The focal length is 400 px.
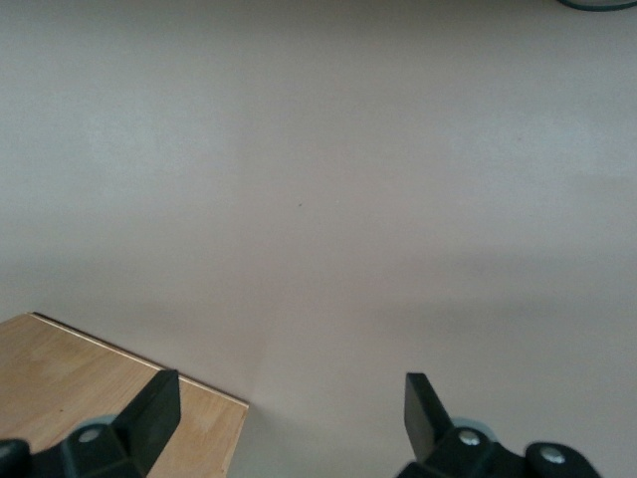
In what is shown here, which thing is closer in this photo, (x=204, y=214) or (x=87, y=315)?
(x=204, y=214)

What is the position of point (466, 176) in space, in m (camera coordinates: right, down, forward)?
(0.192, -0.081, 0.536)

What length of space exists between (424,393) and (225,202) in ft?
1.593

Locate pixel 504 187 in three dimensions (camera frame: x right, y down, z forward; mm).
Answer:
(243, -66, 537)

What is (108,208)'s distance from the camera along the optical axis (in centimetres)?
58.2

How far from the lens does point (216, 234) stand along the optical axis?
1.890 ft

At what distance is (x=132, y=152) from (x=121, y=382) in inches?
13.24

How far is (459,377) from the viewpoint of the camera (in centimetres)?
61.7

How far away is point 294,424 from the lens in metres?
0.663

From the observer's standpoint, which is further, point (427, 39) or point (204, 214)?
point (204, 214)

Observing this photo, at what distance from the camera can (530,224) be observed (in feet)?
1.793

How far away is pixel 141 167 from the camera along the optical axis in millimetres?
564

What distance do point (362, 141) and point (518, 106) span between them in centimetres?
20.4

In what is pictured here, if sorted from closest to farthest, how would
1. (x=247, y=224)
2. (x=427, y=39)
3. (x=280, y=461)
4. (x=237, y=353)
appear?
(x=427, y=39), (x=247, y=224), (x=237, y=353), (x=280, y=461)

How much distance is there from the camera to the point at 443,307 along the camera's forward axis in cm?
58.3

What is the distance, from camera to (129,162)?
1.851 ft

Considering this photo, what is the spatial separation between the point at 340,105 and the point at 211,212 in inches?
9.30

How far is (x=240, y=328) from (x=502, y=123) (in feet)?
1.561

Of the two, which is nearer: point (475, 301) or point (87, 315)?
point (475, 301)

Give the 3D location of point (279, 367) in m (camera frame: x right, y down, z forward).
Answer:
(-0.072, 0.211, 0.630)

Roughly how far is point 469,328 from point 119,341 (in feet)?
1.796

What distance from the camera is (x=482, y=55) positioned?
1.645 feet

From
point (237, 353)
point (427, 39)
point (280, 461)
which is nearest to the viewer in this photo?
point (427, 39)
